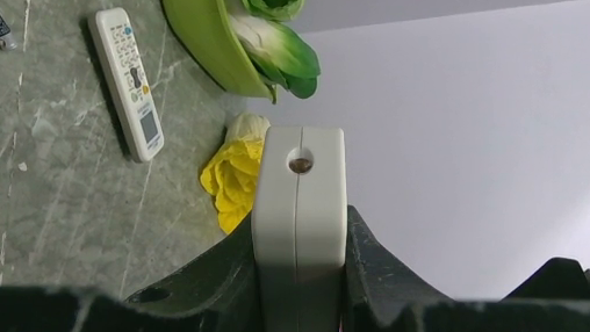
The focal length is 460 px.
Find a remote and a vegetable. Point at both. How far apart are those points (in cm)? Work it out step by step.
Remote: at (112, 29), depth ≈ 36.8 cm
Vegetable: at (281, 56), depth ≈ 63.3 cm
Gap across the image ≈ 11.7 cm
Depth gap = 63.3 - 36.8 = 26.5 cm
Straight-line distance = √(gap across the image² + depth gap²) = √(11.7² + 26.5²) = 29.0 cm
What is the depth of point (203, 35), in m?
0.550
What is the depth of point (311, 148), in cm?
10.7
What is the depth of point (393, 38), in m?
0.988
